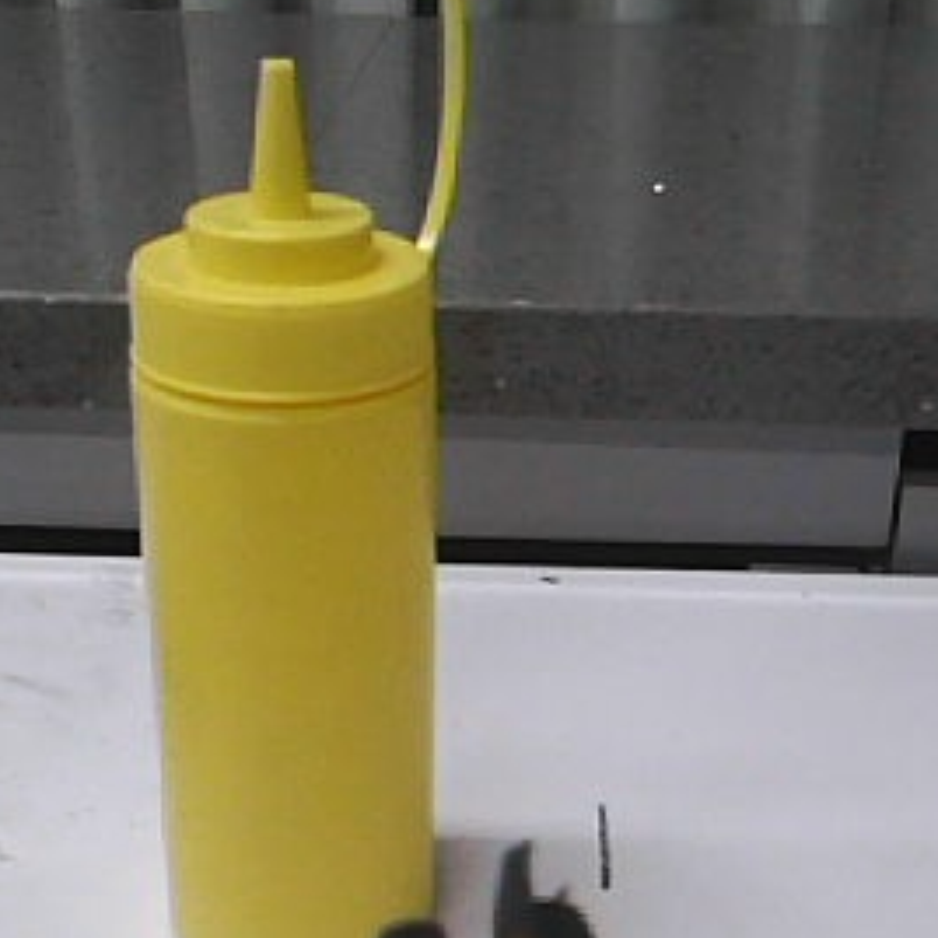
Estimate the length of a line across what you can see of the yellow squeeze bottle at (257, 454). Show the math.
True size ≈ 6.2 cm
Endpoints: (135, 447), (439, 465)
Size in pixels = sqrt((439 - 135)^2 + (465 - 447)^2) = 305 px
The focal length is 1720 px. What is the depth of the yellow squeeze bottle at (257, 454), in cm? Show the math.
Depth = focal length * true size / size in pixels = 1720 * 6.2 / 305 = 35.0 cm
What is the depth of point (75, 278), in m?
0.576
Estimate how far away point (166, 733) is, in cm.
37.5
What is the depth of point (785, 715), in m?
0.510
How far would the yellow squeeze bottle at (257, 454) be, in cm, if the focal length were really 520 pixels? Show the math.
Depth = focal length * true size / size in pixels = 520 * 6.2 / 305 = 10.6 cm
